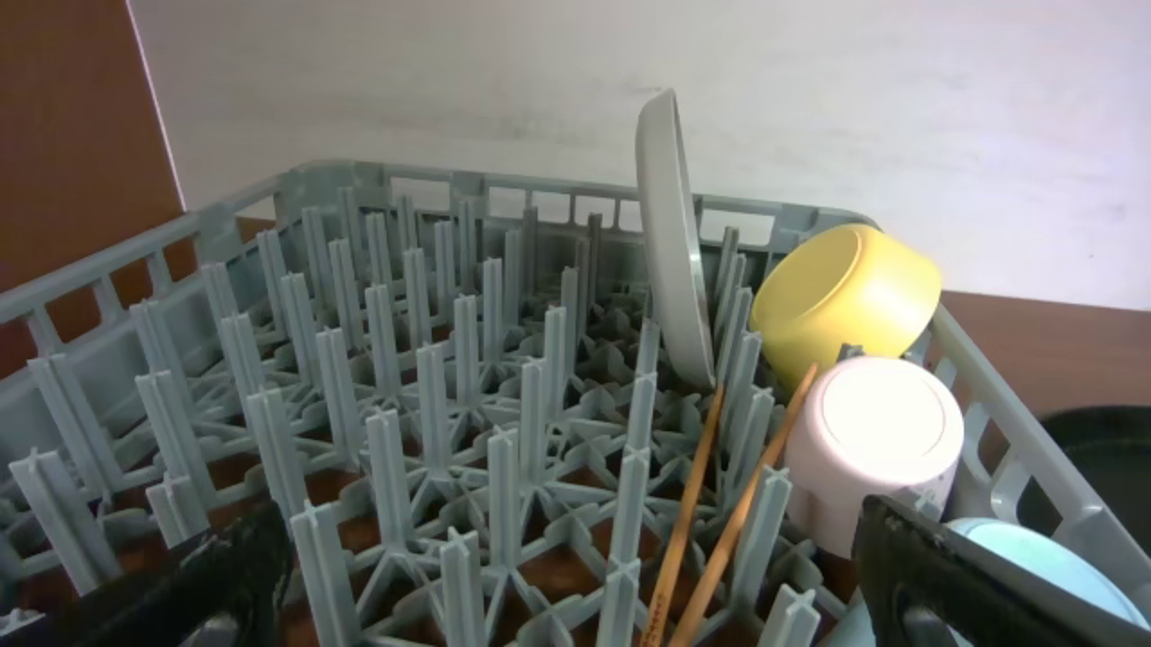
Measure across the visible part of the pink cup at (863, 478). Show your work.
Real size ≈ 8.6 cm
Endpoints: (834, 552), (910, 364)
Size in the image = √((910 - 834)² + (552 - 364)²) = 203 px
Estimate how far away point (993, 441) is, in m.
0.290
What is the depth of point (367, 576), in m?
0.263
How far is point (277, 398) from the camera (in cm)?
24.6
